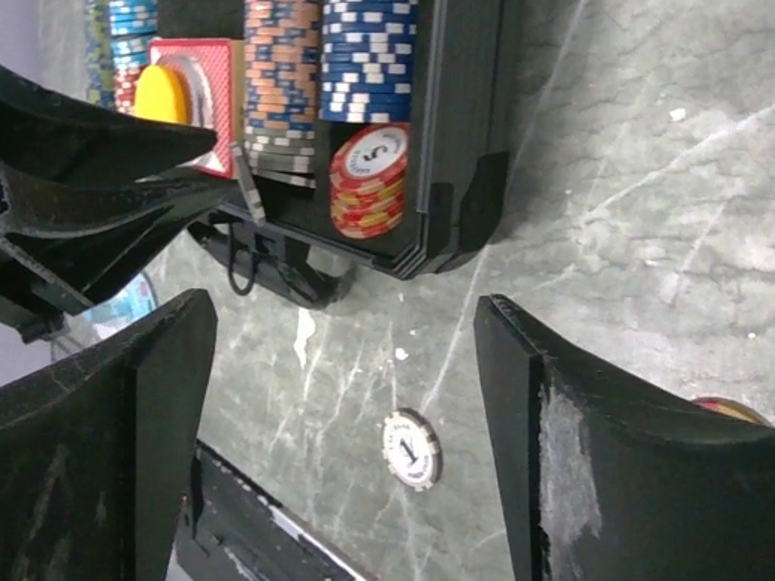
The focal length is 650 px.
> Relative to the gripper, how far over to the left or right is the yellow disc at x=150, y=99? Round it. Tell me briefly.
Something like 11 centimeters left.
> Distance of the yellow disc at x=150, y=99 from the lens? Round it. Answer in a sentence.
It's 33 centimeters away.
